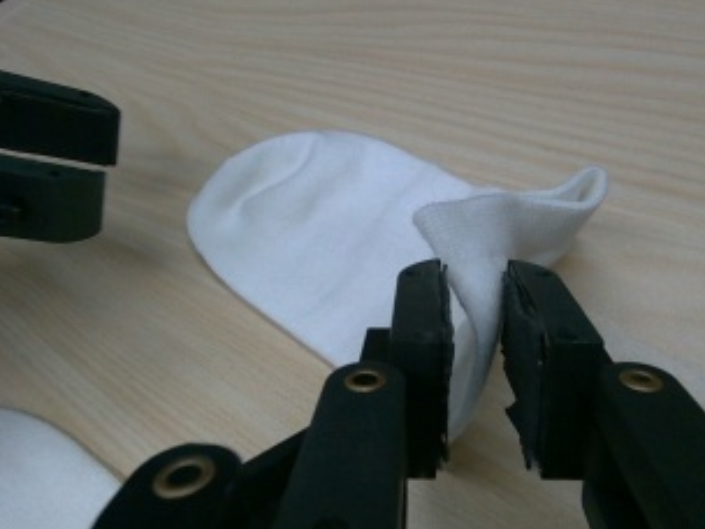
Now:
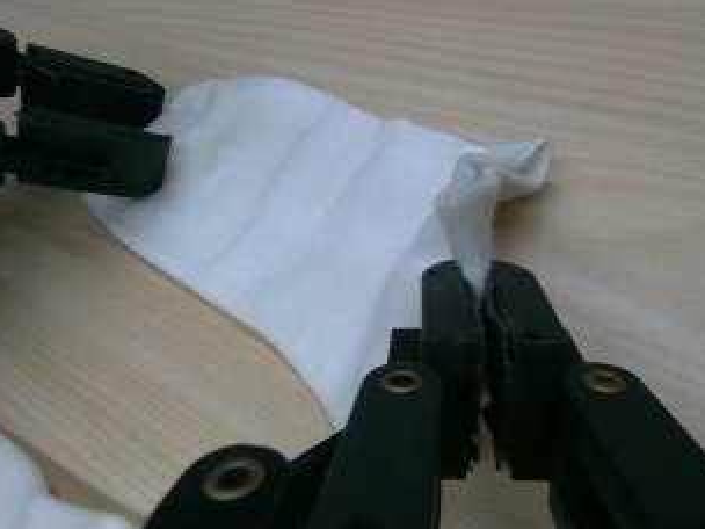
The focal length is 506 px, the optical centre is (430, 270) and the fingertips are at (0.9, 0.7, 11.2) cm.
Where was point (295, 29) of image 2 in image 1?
[368, 91]
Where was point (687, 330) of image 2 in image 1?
out of view
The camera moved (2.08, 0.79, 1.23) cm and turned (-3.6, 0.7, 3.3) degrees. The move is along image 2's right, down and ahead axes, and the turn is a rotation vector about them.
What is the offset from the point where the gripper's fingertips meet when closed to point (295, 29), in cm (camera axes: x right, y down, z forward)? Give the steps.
In image 1: (368, 91)
Lens distortion: small
With the camera's turn undone = (368, 91) rotated by (3.6, -0.7, -3.3) degrees = (349, 58)
Shift in x = 349 - 295 = 54 px
Pixels from centre = 349 - 430 = -81 px
Depth = (focal length * move right - pixels from centre * move ahead) / shift = (506 * 2.08 - (-81) * 1.23) / 54 = (1052.48 - (-99.63)) / 54 = 1152.11 / 54 = 21.3 cm
Right of the camera ≈ -5.7 cm
Down from the camera ≈ -10.3 cm
Offset = (right, down, depth) - fingertips = (-5.7, -10.3, 21.3) - (0.9, 0.7, 11.2) = (-6.6, -11.0, 10.1) cm
Between the fingers? no
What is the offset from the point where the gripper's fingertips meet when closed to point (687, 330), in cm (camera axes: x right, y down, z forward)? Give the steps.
In image 1: out of view, so can't triangulate
Estimated depth ≈ 11.7 cm
Right of the camera = (x - centre x) * depth / focal length = (687 - 430) * 11.7 / 506 = 5.9 cm
Down from the camera = (y - centre y) * depth / focal length = (330 - 270) * 11.7 / 506 = 1.4 cm
Offset = (right, down, depth) - fingertips = (5.9, 1.4, 11.7) - (0.9, 0.7, 11.2) = (5.0, 0.7, 0.5) cm
Between the fingers? no
